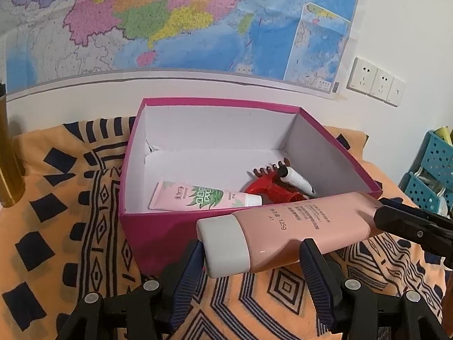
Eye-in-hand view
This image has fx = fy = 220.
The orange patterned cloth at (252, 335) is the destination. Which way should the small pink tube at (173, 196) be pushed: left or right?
right
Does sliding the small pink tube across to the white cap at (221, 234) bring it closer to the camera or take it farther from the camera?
closer
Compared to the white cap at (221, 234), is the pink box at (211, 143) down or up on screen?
up
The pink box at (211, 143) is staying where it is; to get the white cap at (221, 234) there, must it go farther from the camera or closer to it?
farther
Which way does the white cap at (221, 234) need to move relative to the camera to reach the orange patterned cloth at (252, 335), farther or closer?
farther
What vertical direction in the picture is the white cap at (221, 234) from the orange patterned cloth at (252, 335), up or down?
up
